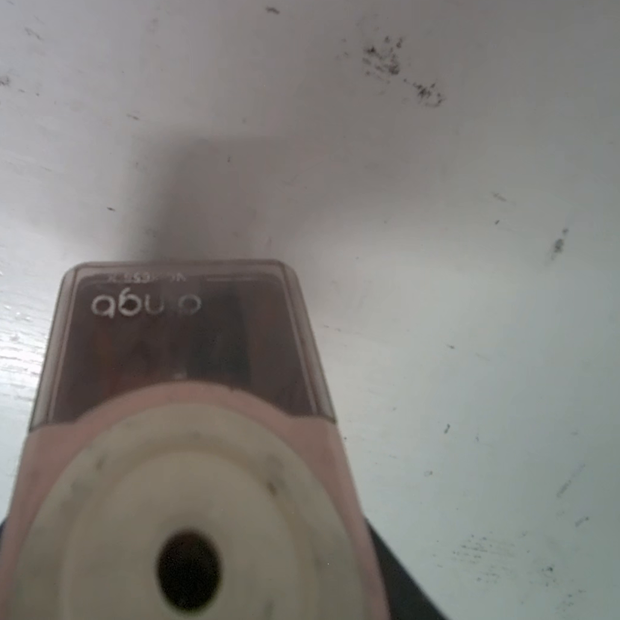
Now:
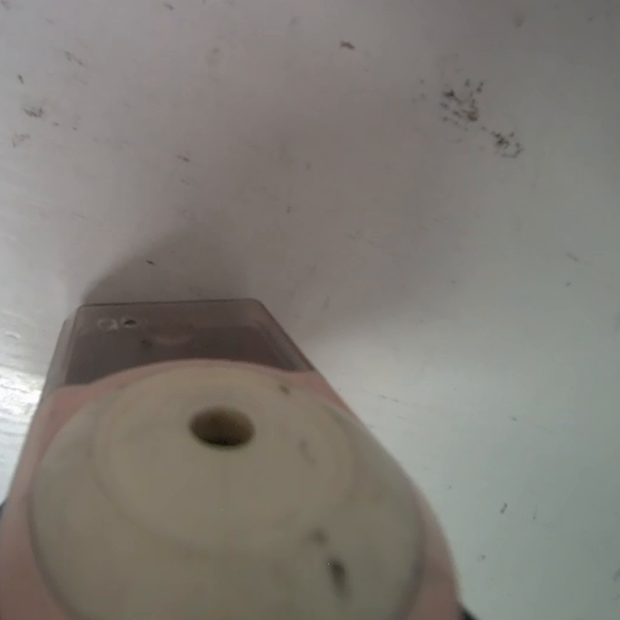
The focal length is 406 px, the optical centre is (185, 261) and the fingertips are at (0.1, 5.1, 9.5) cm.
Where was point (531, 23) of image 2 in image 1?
out of view
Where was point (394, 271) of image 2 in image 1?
[330, 213]
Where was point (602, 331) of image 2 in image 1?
[532, 267]
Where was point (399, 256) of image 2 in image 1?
[334, 199]
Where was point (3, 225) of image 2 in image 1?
out of view
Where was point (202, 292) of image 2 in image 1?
[159, 235]
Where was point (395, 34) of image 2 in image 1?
out of view
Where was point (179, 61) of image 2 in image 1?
[123, 32]
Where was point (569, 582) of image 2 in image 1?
[514, 499]
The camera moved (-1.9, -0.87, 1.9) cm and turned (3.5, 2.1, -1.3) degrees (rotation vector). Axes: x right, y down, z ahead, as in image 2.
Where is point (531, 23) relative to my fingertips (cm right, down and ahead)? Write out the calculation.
In image 1: out of view, so can't triangulate
Estimated depth ≈ 11.0 cm
Right of the camera ≈ 9.4 cm
Down from the camera ≈ -6.0 cm
Offset = (right, down, depth) − fingertips = (9.4, -6.0, 11.0) − (0.1, 5.1, 9.5) = (9.3, -11.1, 1.5) cm
Between the fingers? no
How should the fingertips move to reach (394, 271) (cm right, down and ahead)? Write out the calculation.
In image 1: (330, 213)
Lens distortion: small
With the camera's turn undone = (330, 213) rotated by (-3.5, -2.1, 1.3) degrees = (313, 242)
Disparity in x = 313 − 394 = -81 px
Pixels from centre = 313 − 185 = 128 px
Depth = (focal length × move right − pixels from centre × move ahead) / disparity = (406 × (-1.9) − 128 × 1.9) / (-81) = (-771.4 − 243.2) / (-81) = -1014.6 / (-81) = 12.5 cm
Right of the camera = (x − centre x) × depth / focal length = (394 − 185) × 12.5 / 406 = 6.4 cm
Down from the camera = (y − centre y) × depth / focal length = (271 − 261) × 12.5 / 406 = 0.3 cm
Offset = (right, down, depth) − fingertips = (6.4, 0.3, 12.5) − (0.1, 5.1, 9.5) = (6.3, -4.8, 3.0) cm
Between the fingers? no
